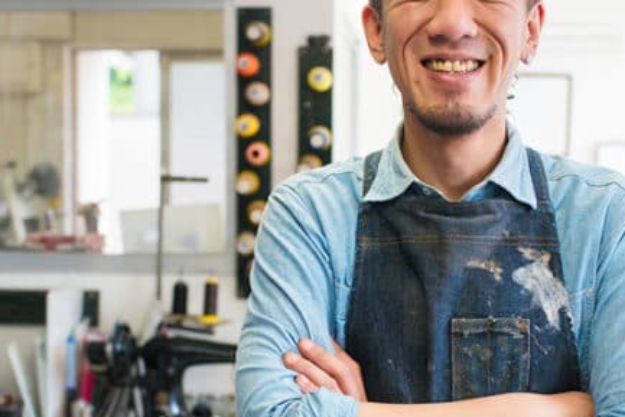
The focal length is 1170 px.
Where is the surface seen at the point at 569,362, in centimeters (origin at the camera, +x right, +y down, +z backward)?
(30, 18, -136)

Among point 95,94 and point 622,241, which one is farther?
point 95,94

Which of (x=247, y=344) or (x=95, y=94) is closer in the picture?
(x=247, y=344)

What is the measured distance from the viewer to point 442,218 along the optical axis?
1385mm

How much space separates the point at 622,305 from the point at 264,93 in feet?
9.94

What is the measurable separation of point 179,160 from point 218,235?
0.31 metres

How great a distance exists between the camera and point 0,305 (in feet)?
14.5

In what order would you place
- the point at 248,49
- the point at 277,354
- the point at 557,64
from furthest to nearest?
the point at 557,64 > the point at 248,49 > the point at 277,354

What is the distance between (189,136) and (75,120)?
46 centimetres

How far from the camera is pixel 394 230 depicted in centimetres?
140

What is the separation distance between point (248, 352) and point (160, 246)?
2939 millimetres

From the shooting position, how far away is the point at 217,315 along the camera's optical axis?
14.0 ft

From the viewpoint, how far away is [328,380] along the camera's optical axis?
1343mm

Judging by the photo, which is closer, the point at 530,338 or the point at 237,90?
the point at 530,338

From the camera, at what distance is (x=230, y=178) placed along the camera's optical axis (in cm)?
437

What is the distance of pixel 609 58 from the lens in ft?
23.9

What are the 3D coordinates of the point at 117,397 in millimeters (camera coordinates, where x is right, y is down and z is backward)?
(-683, 663, -4081)

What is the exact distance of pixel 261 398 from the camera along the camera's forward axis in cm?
130

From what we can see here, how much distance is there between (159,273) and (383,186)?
2913 mm

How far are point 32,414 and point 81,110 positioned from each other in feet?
3.80

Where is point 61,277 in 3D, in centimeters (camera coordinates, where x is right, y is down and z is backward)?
(-95, 26, -444)

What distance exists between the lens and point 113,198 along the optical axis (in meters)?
4.47

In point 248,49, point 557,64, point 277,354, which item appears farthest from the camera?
point 557,64
